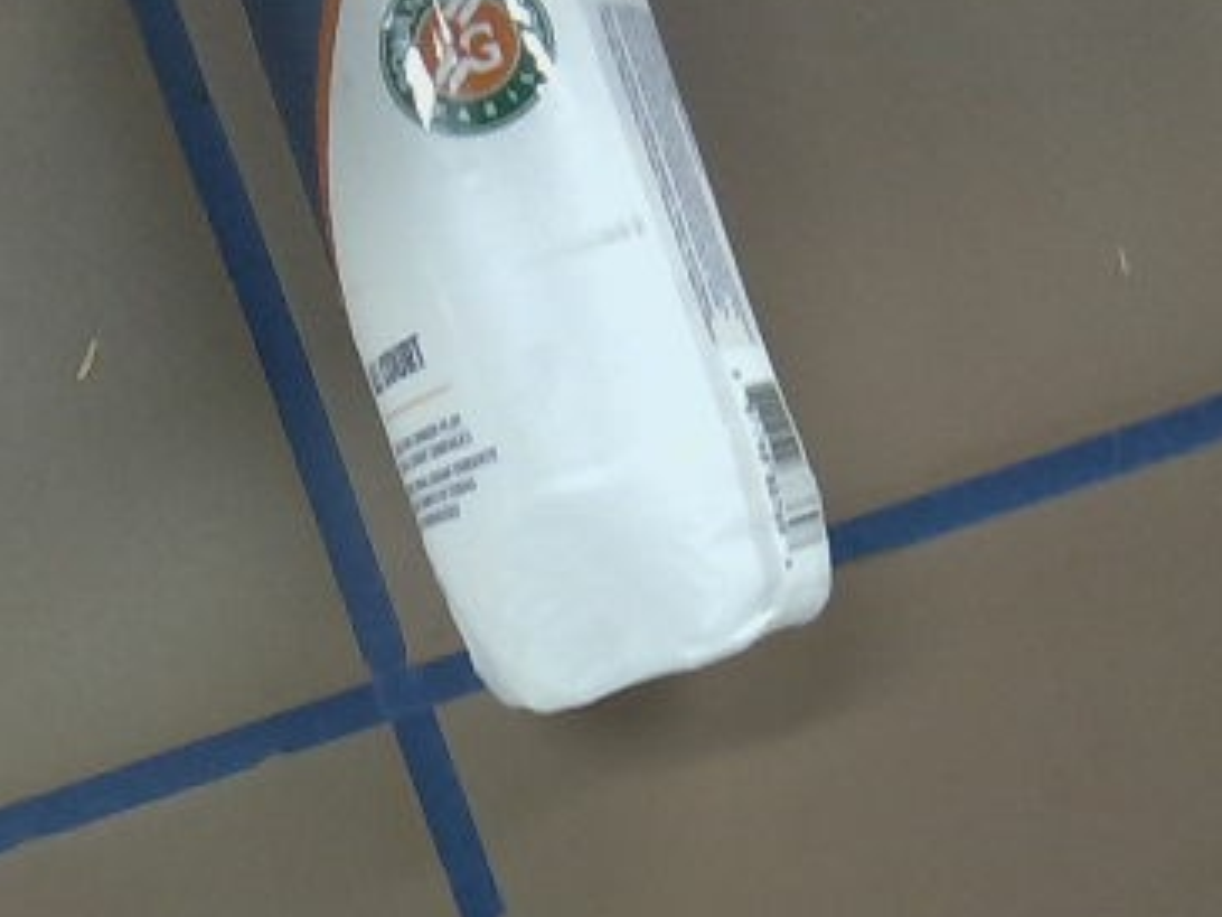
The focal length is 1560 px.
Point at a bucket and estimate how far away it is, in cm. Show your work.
Location: (528, 260)
Edge pixels: (340, 279), (699, 155)
Size in pixels = √((699 − 340)² + (279 − 155)²) = 380 px
Physical size ≈ 7.4 cm
Depth = focal length × physical size / size in pixels = 1560 × 7.4 / 380 = 30.4 cm
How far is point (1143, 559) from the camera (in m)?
0.360
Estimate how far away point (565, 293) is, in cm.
29.7
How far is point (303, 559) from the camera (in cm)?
37.1
